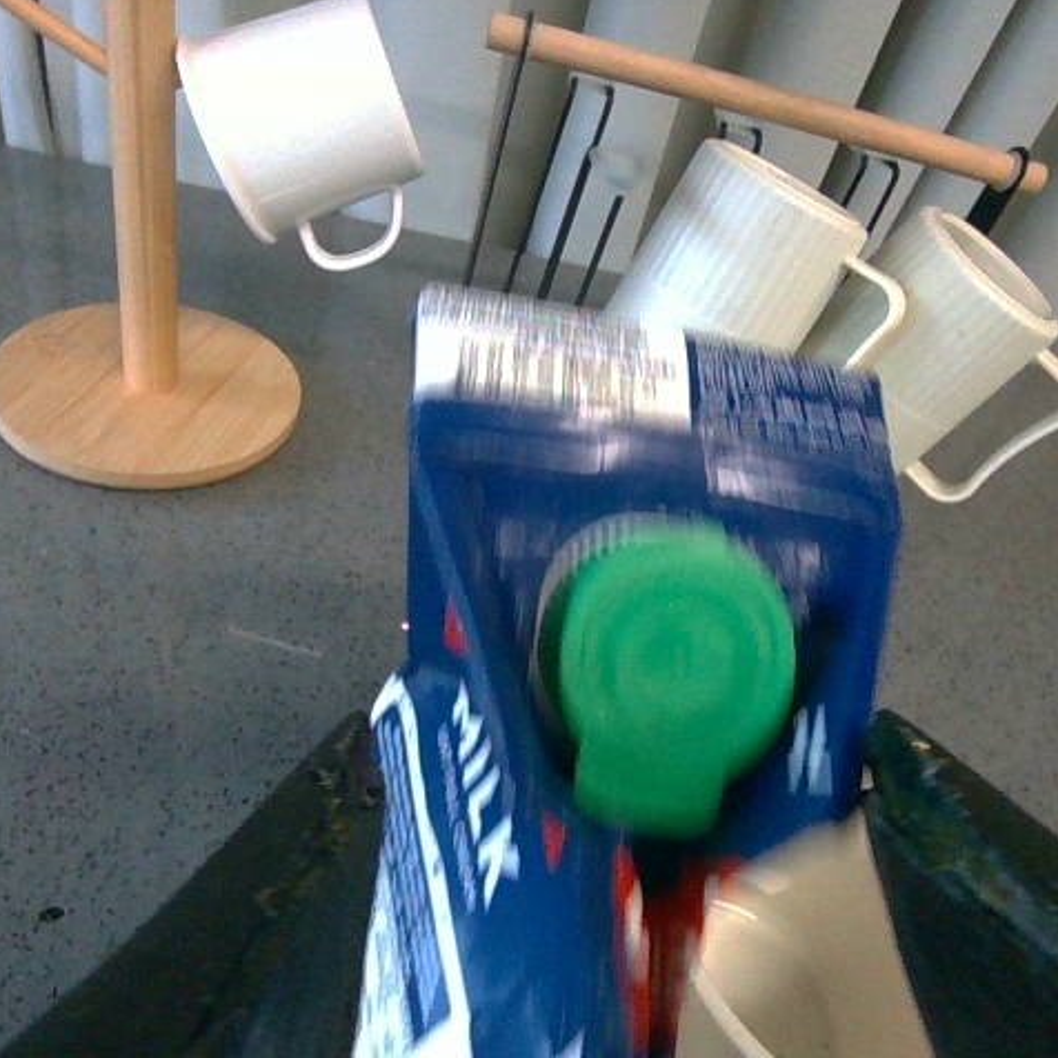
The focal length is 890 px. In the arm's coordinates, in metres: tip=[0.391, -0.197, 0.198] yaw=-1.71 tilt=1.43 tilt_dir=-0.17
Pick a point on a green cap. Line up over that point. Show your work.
Green cap: pixel (665, 659)
Going straight down, the gripper lands at: (605, 725)
Error right in the picture ≈ 0.000 m
Error up in the picture ≈ -0.003 m
Picture right, in the arm's axes = (cos(yaw), sin(yaw)) = (cos(-1.71), sin(-1.71)) = (-0.139, -0.990)
Picture up, in the arm's axes = (-sin(yaw), cos(yaw)) = (0.990, -0.139)
Move = error right * picture right + error up * picture up = 0.000 * (-0.139, -0.990) + (-0.003) * (0.990, -0.139) = (-0.003, 0.000) m
Target = tip + move = (0.391, -0.197) + (-0.003, 0.000) = (0.388, -0.197) m
Distance to move = sqrt((-0.003)^2 + 0.000^2) = 0.003 m
Lined up to begin with (within 0.02 m)? 0.003 < 0.02, so yes
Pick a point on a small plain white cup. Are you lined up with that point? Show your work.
Small plain white cup: pixel (296, 114)
Going straight down, the gripper lands at: (605, 725)
Error right in the picture ≈ -0.087 m
Error up in the picture ≈ 0.255 m
Picture right, in the arm's axes = (cos(yaw), sin(yaw)) = (cos(-1.71), sin(-1.71)) = (-0.139, -0.990)
Picture up, in the arm's axes = (-sin(yaw), cos(yaw)) = (0.990, -0.139)
Move = error right * picture right + error up * picture up = -0.087 * (-0.139, -0.990) + 0.255 * (0.990, -0.139) = (0.265, 0.051) m
Target = tip + move = (0.391, -0.197) + (0.265, 0.051) = (0.656, -0.146) m
Distance to move = sqrt(0.265^2 + 0.051^2) = 0.270 m
Lined up (within 0.02 m)? 0.270 >= 0.02, so no
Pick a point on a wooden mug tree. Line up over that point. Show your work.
Wooden mug tree: pixel (147, 323)
Going straight down, the gripper lands at: (605, 725)
Error right in the picture ≈ -0.139 m
Error up in the picture ≈ 0.273 m
Picture right, in the arm's axes = (cos(yaw), sin(yaw)) = (cos(-1.71), sin(-1.71)) = (-0.139, -0.990)
Picture up, in the arm's axes = (-sin(yaw), cos(yaw)) = (0.990, -0.139)
Move = error right * picture right + error up * picture up = -0.139 * (-0.139, -0.990) + 0.273 * (0.990, -0.139) = (0.290, 0.100) m
Target = tip + move = (0.391, -0.197) + (0.290, 0.100) = (0.681, -0.097) m
Distance to move = sqrt(0.290^2 + 0.100^2) = 0.307 m
Lined up to begin with (within 0.02 m)? 0.307 >= 0.02, so no
